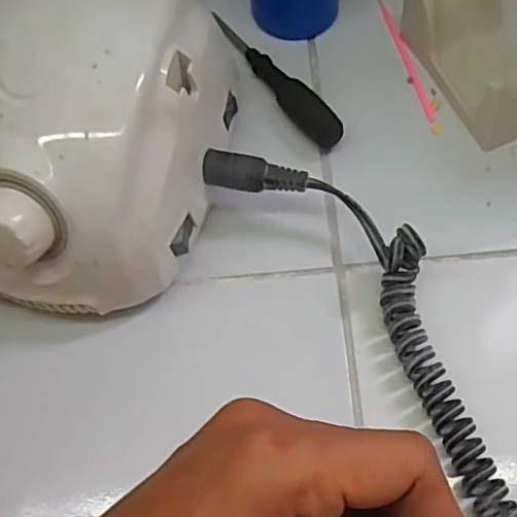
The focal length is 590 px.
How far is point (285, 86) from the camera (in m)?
0.310
